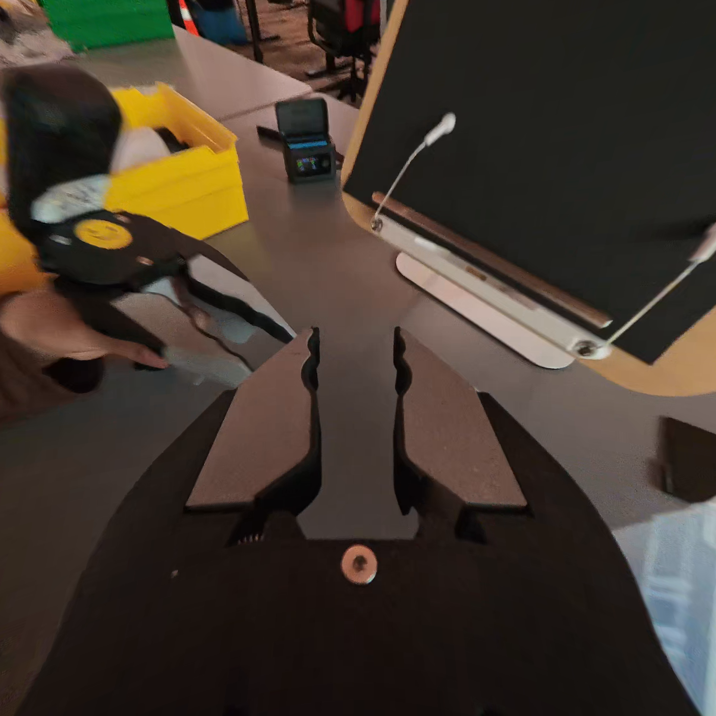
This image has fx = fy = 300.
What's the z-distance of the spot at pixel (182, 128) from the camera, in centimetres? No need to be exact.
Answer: 43 cm
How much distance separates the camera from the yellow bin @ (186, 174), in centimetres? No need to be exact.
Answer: 33 cm
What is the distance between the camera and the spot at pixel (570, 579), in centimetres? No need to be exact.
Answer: 5 cm
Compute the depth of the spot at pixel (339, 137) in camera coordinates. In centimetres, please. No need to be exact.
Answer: 56 cm
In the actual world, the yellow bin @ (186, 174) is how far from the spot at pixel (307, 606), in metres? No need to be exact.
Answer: 0.41 m
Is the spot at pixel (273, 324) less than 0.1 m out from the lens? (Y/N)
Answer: N
